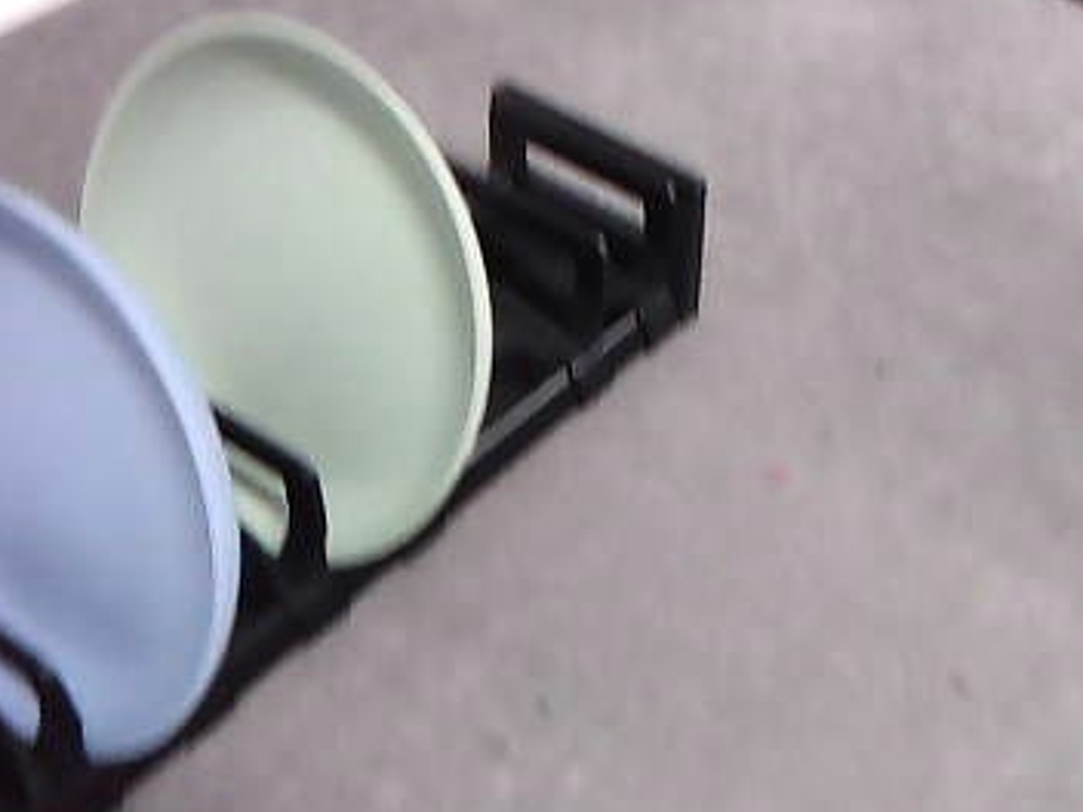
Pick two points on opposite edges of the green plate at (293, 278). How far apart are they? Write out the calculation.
Real size ≈ 18.4 cm
Edges: (158, 47), (463, 461)
Apparent size = √((463 - 158)² + (461 - 47)²) = 514 px
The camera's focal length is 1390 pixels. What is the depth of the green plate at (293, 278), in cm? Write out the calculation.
Depth = focal length × real size / apparent size = 1390 × 18.4 / 514 = 49.8 cm
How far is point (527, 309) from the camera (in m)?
0.64
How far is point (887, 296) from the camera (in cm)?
69.9
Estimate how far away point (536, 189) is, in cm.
66.8
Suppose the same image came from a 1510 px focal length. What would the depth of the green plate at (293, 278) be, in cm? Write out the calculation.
Depth = focal length × real size / apparent size = 1510 × 18.4 / 514 = 54.1 cm
